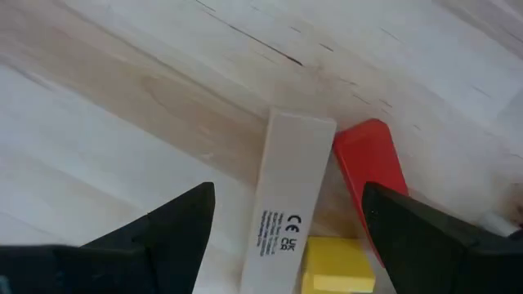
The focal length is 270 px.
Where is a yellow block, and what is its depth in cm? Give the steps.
Pixel: (338, 265)
Edge pixels: (303, 265), (369, 265)
Apparent size = 369 - 303 = 66 px
Real size ≈ 3.4 cm
Distance = focal length × real size / apparent size = 270 × 3.4 / 66 = 13.9 cm
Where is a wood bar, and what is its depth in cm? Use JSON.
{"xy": [288, 200], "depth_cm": 12.9}
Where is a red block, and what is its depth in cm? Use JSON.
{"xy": [370, 154], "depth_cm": 12.0}
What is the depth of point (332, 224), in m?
0.148
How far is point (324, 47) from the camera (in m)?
0.119
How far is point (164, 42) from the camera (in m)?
0.120
